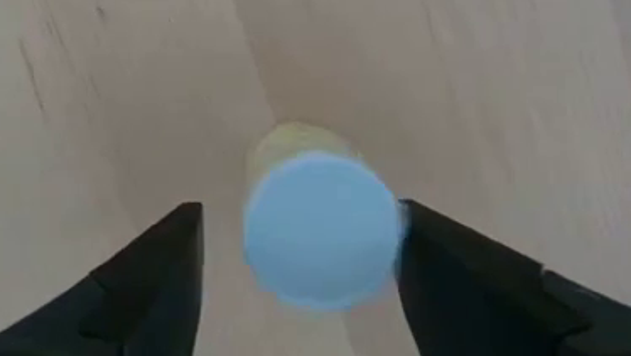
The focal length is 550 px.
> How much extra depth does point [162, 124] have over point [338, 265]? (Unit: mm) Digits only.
56
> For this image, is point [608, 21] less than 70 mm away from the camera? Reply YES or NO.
NO.
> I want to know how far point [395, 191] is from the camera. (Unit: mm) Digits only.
154
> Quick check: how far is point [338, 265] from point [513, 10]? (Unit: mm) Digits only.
94
